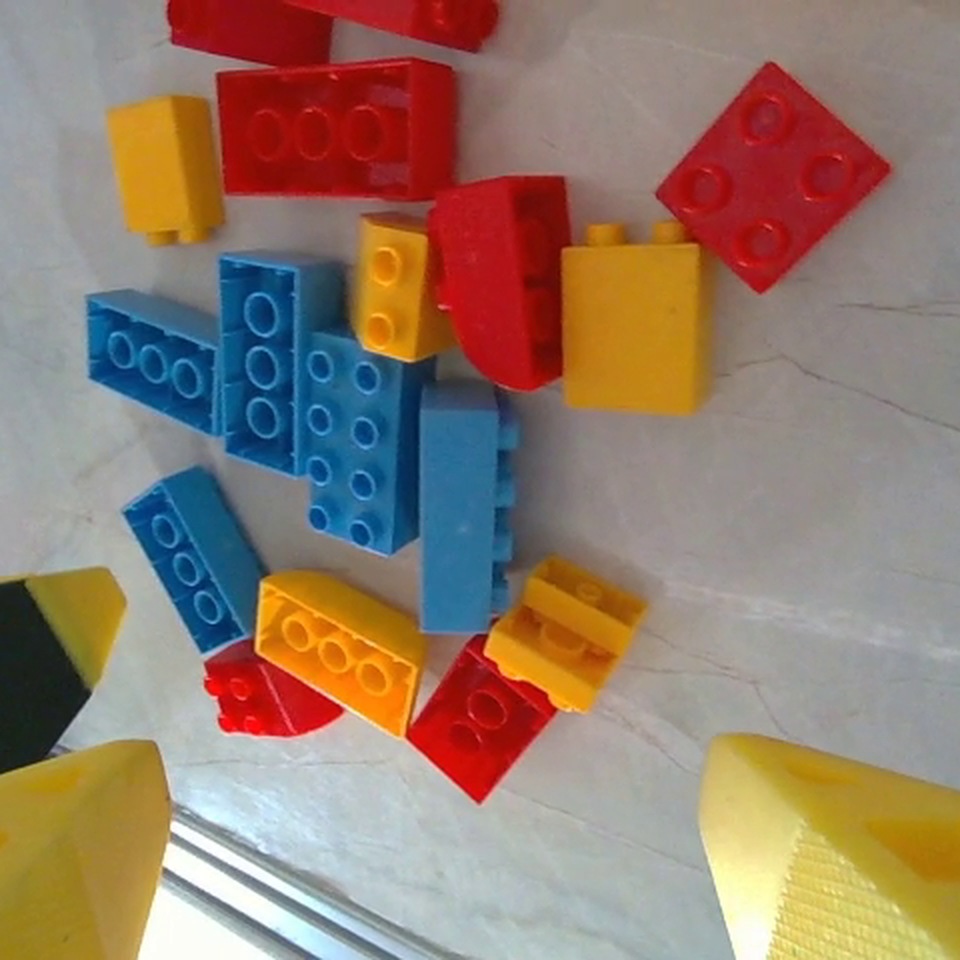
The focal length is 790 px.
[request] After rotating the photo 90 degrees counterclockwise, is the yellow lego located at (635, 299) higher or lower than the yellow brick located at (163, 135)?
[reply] higher
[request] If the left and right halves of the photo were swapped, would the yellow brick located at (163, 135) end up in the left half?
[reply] no
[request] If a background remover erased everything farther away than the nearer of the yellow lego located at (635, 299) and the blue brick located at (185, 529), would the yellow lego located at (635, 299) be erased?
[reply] no
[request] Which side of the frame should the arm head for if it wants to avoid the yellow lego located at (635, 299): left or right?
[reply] left
